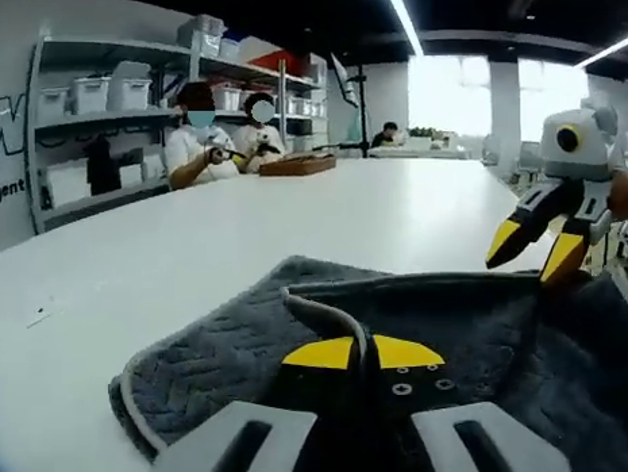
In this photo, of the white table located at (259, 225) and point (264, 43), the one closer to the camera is the white table located at (259, 225).
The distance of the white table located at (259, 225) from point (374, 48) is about six thousand three hundred two millimetres.
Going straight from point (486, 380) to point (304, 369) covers one hundred seven millimetres.
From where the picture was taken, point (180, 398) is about one hundred forty-one millimetres away.
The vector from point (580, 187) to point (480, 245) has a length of one hundred seventy-nine millimetres.
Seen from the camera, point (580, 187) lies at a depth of one hundred eighty-four millimetres.
